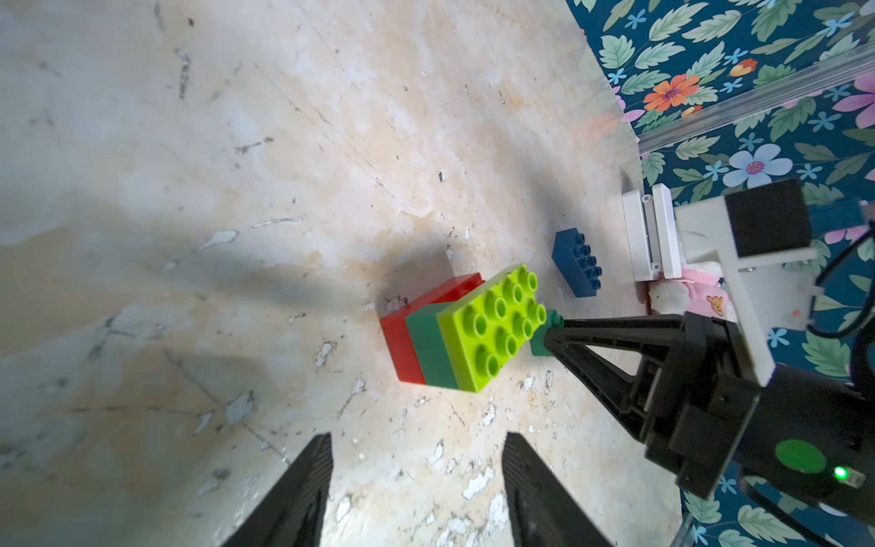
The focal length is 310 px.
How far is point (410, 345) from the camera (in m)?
0.138
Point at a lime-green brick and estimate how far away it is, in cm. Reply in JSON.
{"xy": [491, 327], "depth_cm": 12.8}
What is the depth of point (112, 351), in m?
0.086
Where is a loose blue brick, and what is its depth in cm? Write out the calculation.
Location: (577, 260)
Endpoints: (559, 231), (594, 296)
Apparent size = sqrt((594 - 559)^2 + (296 - 231)^2) = 74 px
True size: about 7.3 cm
Distance = focal length * true size / apparent size = 310 * 7.3 / 74 = 30.6 cm
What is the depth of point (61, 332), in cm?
8.0
